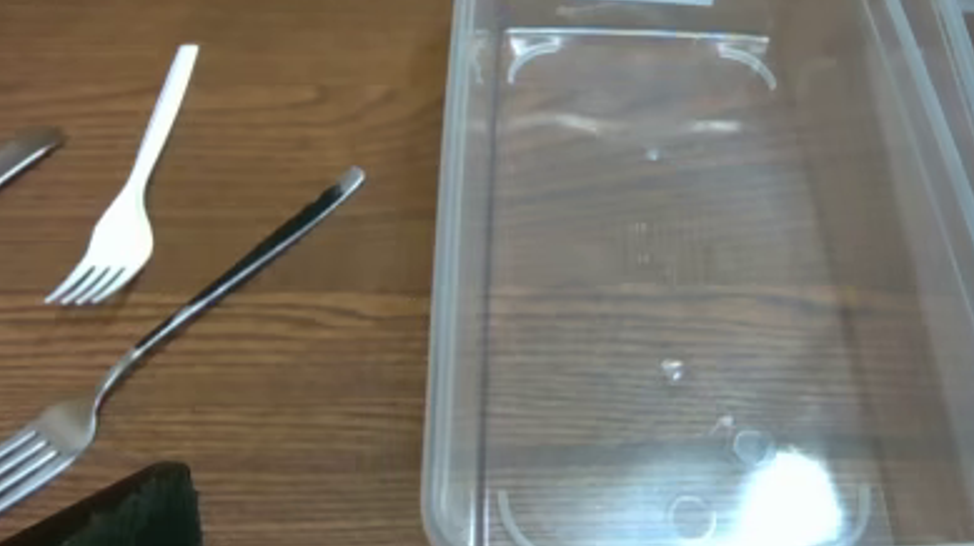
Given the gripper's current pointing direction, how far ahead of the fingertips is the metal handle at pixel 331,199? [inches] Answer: About 10.7 in
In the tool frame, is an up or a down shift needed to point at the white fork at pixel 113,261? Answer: Down
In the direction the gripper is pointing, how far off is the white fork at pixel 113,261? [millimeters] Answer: About 233 mm
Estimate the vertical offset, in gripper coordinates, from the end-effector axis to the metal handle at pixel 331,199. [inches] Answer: 3.4 in down
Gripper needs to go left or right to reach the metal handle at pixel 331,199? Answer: Left
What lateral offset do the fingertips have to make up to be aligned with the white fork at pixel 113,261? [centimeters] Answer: 20.9 cm to the left
